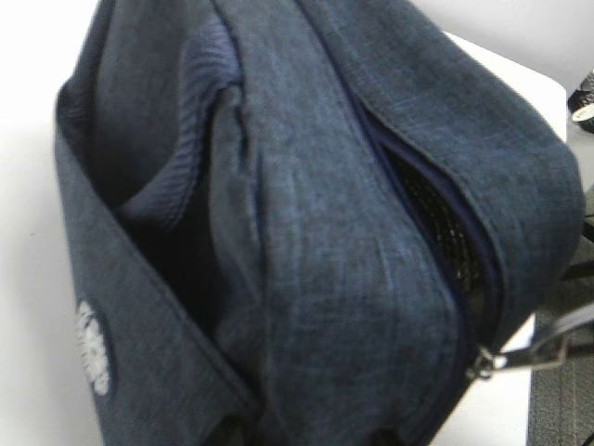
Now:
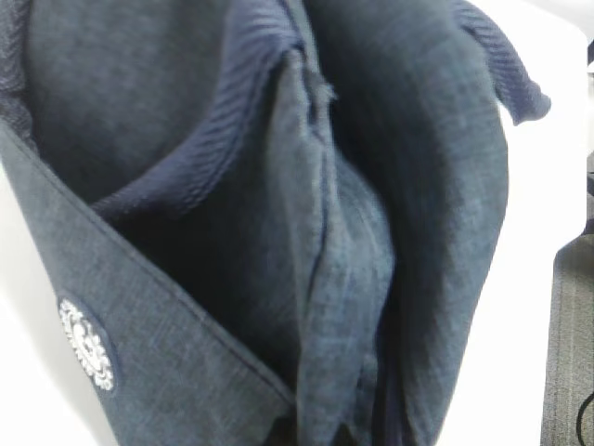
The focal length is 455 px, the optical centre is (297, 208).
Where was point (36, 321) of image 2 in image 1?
[56, 341]
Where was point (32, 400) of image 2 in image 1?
[50, 413]
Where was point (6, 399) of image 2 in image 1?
[26, 412]
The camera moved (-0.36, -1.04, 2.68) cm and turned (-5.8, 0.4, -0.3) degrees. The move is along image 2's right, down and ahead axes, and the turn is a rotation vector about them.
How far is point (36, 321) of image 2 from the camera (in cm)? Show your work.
In image 1: (56, 341)
Lens distortion: small
With the camera's turn undone = (56, 341) rotated by (5.8, -0.4, 0.3) degrees = (57, 291)
Disparity in y = 291 - 321 = -30 px
Pixels from centre = 291 - 208 = 83 px
Depth = (focal length * move down - pixels from centre * move ahead) / disparity = (455 * (-1.04) - 83 * 2.68) / (-30) = (-473.2 - 222.44) / (-30) = -695.64 / (-30) = 23.2 cm
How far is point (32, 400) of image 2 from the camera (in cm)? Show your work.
In image 1: (50, 413)
Lens distortion: small
With the camera's turn undone = (50, 413) rotated by (5.8, -0.4, 0.3) degrees = (55, 359)
Disparity in y = 359 - 400 = -41 px
Pixels from centre = 359 - 208 = 151 px
Depth = (focal length * move down - pixels from centre * move ahead) / disparity = (455 * (-1.04) - 151 * 2.68) / (-41) = (-473.2 - 404.68) / (-41) = -877.88 / (-41) = 21.4 cm
